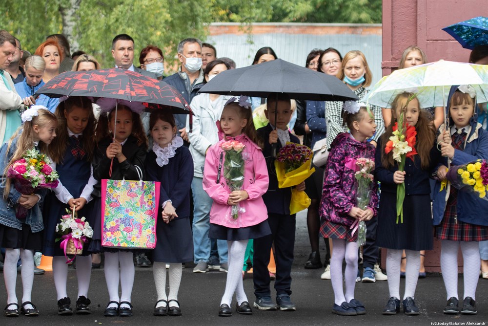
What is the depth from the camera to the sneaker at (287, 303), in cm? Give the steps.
Opposite edges: (276, 304), (294, 304)
Real size parallel to the image plane: about 16.0 cm
Size in the image = 294 - 276 = 18 px
Focal length: about 1490 px
Depth = focal length * real size / size in the image = 1490 * 16.0 / 18 = 1324.4 cm
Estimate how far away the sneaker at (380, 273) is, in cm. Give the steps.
Opposite edges: (374, 265), (386, 280)
Real size parallel to the image plane: about 21.3 cm
Size in the image = sqrt((386 - 374)^2 + (280 - 265)^2) = 19 px
Depth = focal length * real size / size in the image = 1490 * 21.3 / 19 = 1670.4 cm
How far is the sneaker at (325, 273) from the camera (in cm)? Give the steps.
Opposite edges: (328, 264), (329, 279)
Real size parallel to the image plane: about 17.1 cm
Size in the image = sqrt((329 - 328)^2 + (279 - 264)^2) = 15 px
Depth = focal length * real size / size in the image = 1490 * 17.1 / 15 = 1698.6 cm
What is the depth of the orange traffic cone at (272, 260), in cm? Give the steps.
Opposite edges: (271, 247), (271, 273)
Real size parallel to the image plane: about 28.6 cm
Size in the image = 273 - 247 = 26 px
Depth = focal length * real size / size in the image = 1490 * 28.6 / 26 = 1639.0 cm
